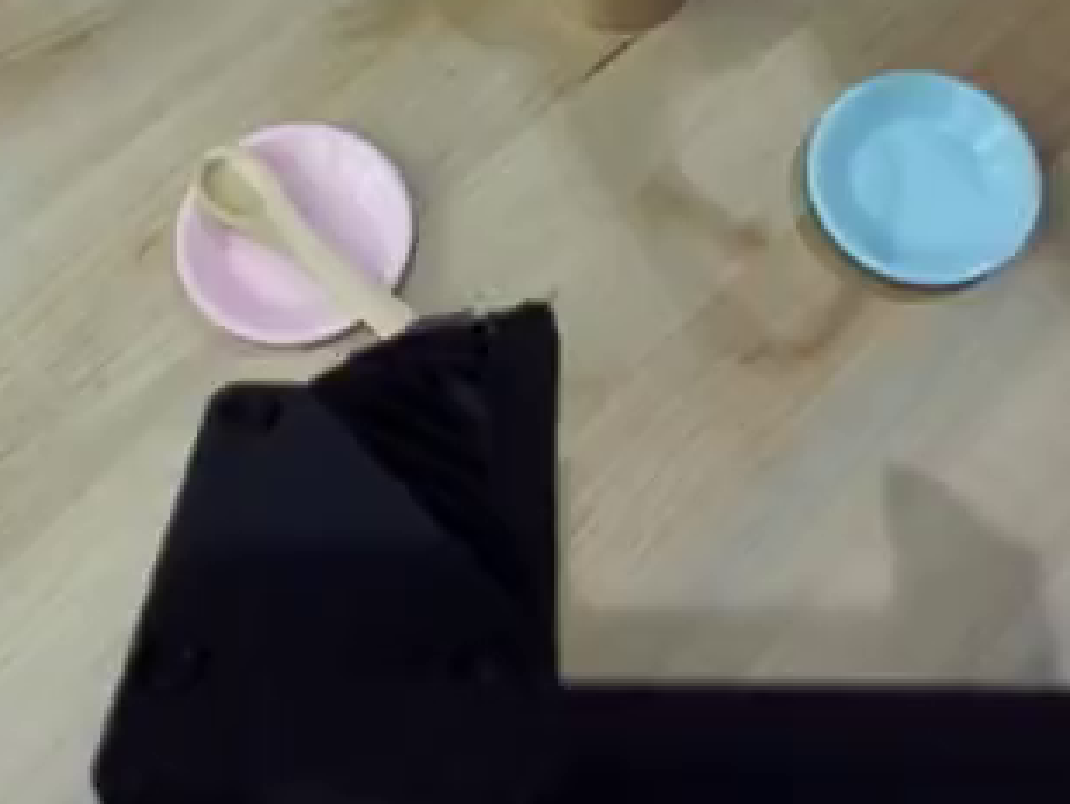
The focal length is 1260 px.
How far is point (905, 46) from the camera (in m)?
0.460
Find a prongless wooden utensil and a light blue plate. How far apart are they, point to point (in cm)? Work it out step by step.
Prongless wooden utensil: pixel (237, 185), depth: about 42.4 cm
Light blue plate: pixel (922, 150), depth: about 44.0 cm
Difference in the image plane: about 23.6 cm
Depth difference = 44.0 - 42.4 = 1.6 cm
Straight-line distance = sqrt(difference in the image plane^2 + depth difference^2) = sqrt(23.6^2 + 1.6^2) = 23.7 cm
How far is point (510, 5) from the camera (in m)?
0.466
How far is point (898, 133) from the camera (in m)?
0.443
